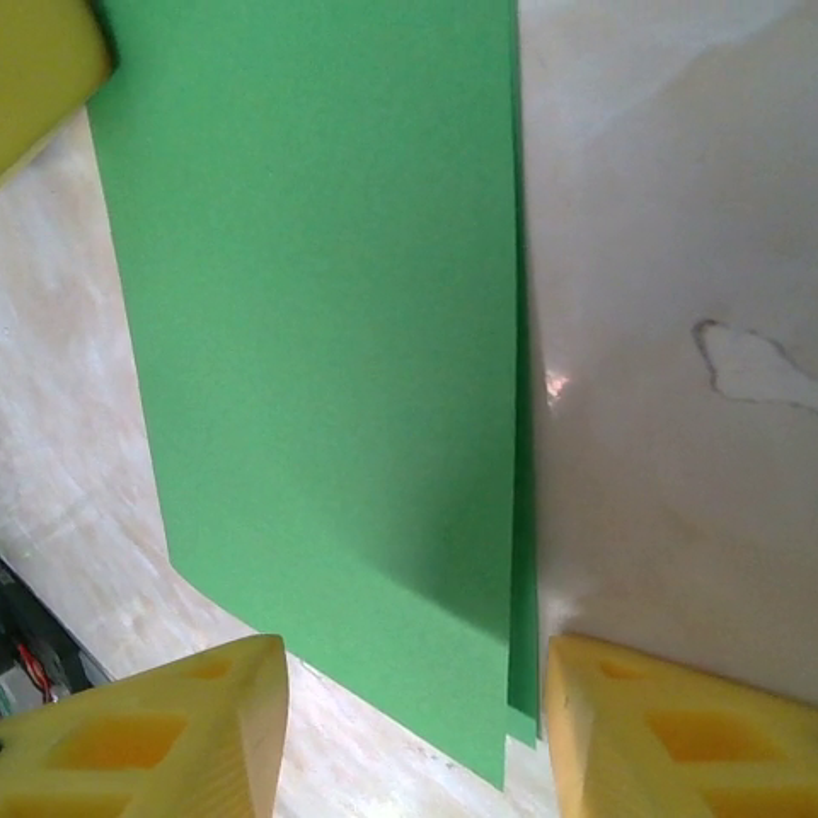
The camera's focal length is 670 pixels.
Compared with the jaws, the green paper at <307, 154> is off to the left.
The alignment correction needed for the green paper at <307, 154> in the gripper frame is 1.5 cm left and 6.5 cm up.
